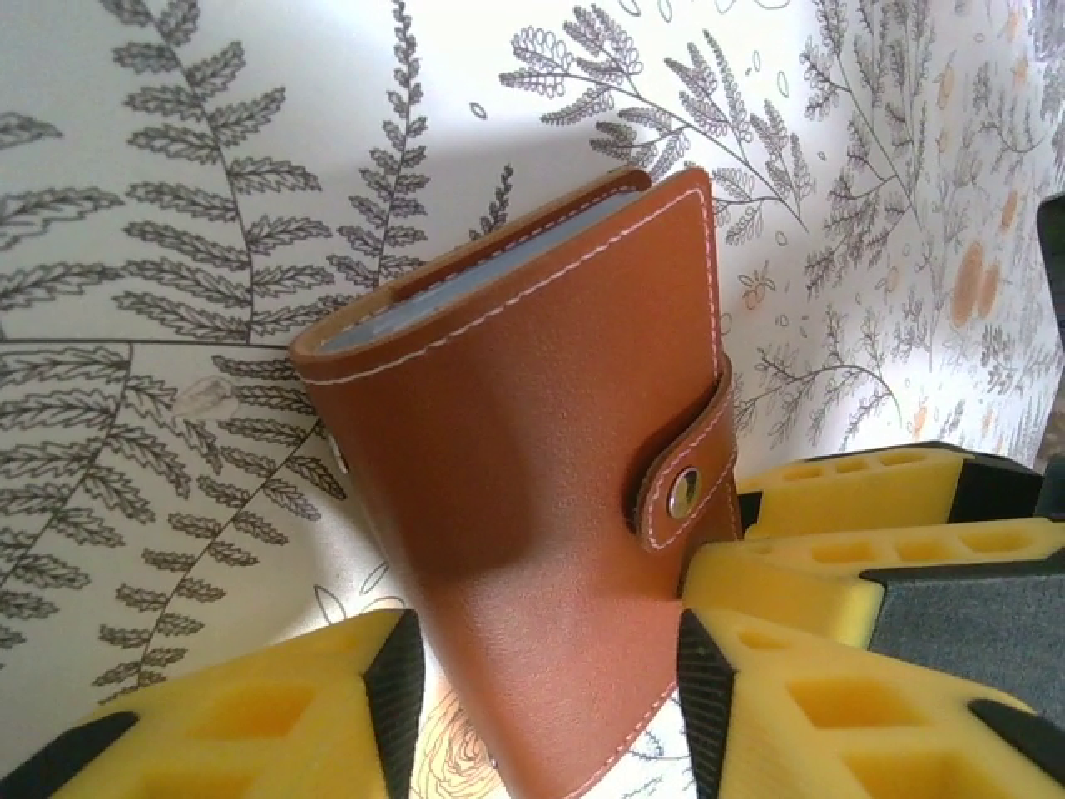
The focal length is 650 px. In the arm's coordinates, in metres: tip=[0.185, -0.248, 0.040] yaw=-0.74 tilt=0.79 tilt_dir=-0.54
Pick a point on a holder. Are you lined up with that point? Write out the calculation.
Holder: pixel (533, 468)
Spot straight below the gripper: (504, 608)
Error right in the image ≈ 0.005 m
Error up in the image ≈ 0.023 m
Image right, in the arm's axes = (cos(yaw), sin(yaw)) = (cos(-0.74), sin(-0.74)) = (0.738, -0.674)
Image up, in the arm's axes = (-sin(yaw), cos(yaw)) = (0.674, 0.738)
Move = error right * image right + error up * image up = 0.005 * (0.738, -0.674) + 0.023 * (0.674, 0.738) = (0.019, 0.014) m
Target = tip + move = (0.185, -0.248) + (0.019, 0.014) = (0.204, -0.234) m
Length of the move = sqrt(0.019^2 + 0.014^2) = 0.024 m
Lined up (within 0.02 m)? 0.024 >= 0.02, so no
